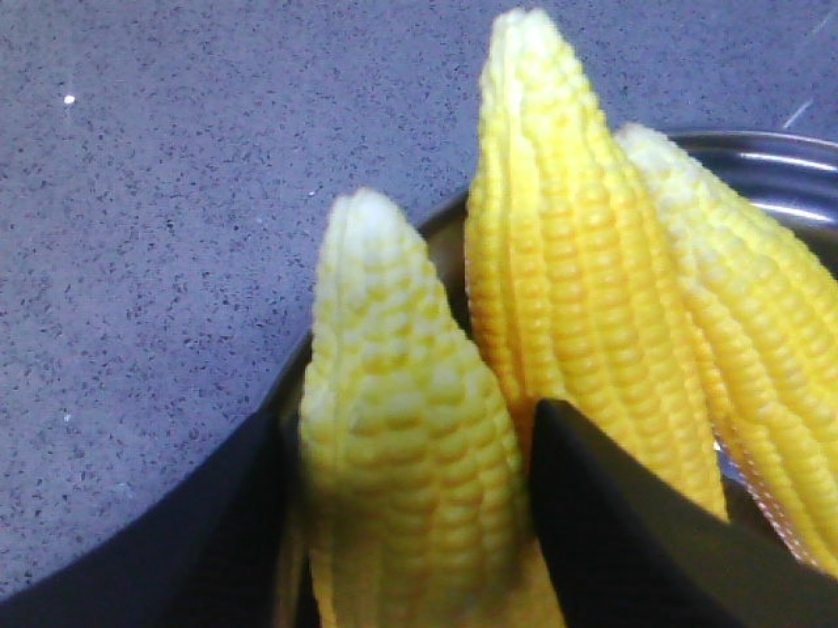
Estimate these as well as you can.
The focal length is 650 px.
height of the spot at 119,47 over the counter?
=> 0 mm
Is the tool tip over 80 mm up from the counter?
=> yes
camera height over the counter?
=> 266 mm
